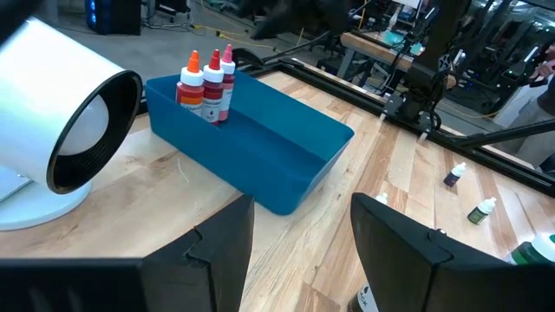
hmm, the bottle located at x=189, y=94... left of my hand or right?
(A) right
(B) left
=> B
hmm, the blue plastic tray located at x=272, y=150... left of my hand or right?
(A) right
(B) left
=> B
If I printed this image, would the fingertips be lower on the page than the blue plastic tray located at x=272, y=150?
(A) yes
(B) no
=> A
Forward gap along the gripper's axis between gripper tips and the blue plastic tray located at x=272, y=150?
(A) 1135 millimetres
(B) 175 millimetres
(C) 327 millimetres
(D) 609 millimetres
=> C
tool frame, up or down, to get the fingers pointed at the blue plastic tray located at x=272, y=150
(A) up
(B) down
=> B
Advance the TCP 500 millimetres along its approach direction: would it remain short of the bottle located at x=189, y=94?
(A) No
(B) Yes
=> A
